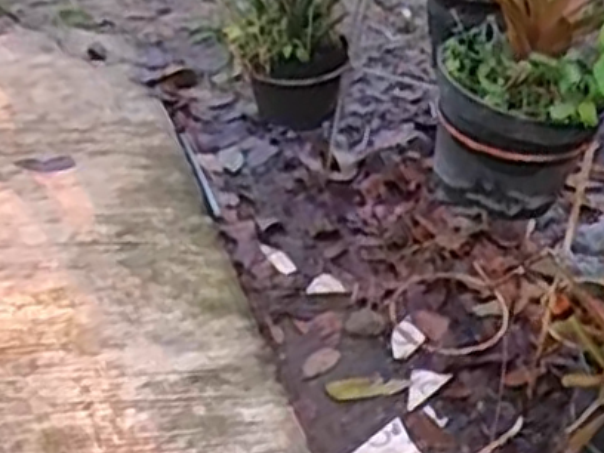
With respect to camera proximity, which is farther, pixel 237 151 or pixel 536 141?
pixel 237 151

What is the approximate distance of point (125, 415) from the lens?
1.020 m

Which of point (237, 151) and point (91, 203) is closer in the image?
point (91, 203)

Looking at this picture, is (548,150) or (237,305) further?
(237,305)

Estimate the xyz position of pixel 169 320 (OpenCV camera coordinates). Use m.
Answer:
(-0.150, 0.109, 1.158)

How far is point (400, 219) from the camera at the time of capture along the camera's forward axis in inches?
56.38

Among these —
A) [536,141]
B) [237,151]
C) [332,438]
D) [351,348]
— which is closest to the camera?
[536,141]

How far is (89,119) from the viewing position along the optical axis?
1.514 metres

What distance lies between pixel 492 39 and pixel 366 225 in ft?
2.139

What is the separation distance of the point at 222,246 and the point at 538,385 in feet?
1.517

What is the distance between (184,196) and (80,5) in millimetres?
671

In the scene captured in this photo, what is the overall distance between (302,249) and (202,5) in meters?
0.736

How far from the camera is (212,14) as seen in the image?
6.172ft

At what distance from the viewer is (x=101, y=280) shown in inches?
47.13

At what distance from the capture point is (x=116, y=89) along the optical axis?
62.65 inches

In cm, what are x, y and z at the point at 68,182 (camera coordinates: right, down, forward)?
(-30.7, -5.8, 137.3)

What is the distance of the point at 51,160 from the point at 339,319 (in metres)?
0.465

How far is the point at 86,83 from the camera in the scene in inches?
63.00

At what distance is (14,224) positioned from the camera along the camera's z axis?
1268mm

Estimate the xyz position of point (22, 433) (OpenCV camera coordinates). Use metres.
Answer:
(-0.264, 0.199, 0.984)

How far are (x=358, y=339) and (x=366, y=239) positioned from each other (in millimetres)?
204

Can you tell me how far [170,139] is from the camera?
5.071 ft

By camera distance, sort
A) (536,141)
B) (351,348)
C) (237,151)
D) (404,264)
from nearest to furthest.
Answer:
(536,141), (351,348), (404,264), (237,151)
